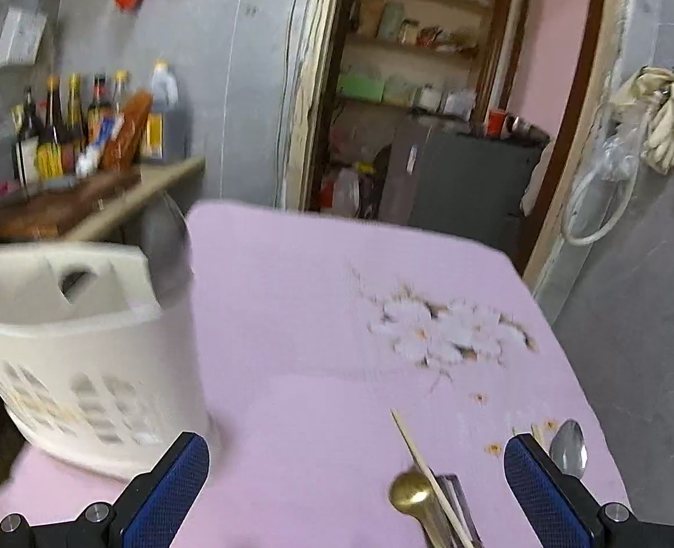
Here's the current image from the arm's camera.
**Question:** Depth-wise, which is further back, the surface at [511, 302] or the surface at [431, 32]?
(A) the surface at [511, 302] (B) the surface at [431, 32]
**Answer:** B

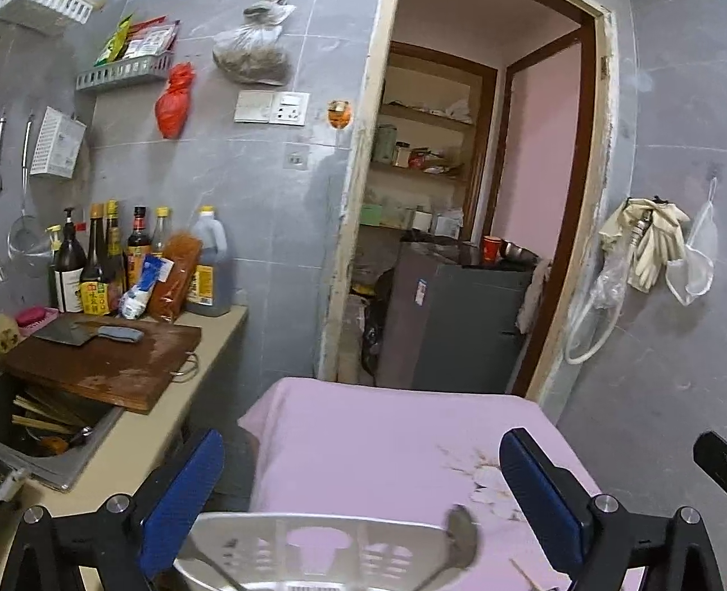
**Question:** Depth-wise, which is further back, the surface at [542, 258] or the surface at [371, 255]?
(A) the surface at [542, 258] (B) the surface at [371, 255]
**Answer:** B

